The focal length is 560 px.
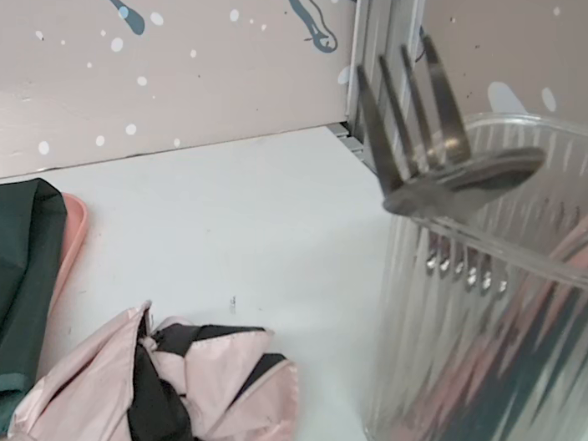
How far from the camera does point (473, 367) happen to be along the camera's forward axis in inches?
7.89

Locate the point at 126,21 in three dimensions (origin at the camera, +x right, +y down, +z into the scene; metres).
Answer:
(-0.143, -0.158, 0.462)

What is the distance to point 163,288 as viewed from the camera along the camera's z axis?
0.32 meters

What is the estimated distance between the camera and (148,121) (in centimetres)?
50.1

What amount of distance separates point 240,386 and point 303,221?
19.4cm

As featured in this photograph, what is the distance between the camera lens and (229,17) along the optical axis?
49.5cm

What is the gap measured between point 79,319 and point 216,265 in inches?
3.53

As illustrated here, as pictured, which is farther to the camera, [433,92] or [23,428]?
[23,428]

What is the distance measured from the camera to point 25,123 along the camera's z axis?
1.500ft

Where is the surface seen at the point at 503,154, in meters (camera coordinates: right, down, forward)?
(0.048, -0.014, 0.154)

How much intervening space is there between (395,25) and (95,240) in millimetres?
303

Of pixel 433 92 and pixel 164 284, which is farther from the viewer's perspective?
pixel 164 284

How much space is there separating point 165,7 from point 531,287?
389 millimetres

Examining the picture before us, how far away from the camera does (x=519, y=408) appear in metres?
0.20

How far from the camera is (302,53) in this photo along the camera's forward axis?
1.751 feet

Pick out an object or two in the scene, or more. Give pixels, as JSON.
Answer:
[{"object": "clear cutlery holder", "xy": [502, 354]}]

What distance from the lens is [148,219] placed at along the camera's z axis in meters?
0.38

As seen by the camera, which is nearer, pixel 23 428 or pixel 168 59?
pixel 23 428
